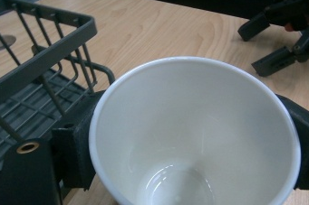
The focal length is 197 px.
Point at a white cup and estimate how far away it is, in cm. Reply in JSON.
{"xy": [195, 133], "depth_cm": 11.1}
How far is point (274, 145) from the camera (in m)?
0.076
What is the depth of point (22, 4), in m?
0.146
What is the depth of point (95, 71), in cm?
24.5
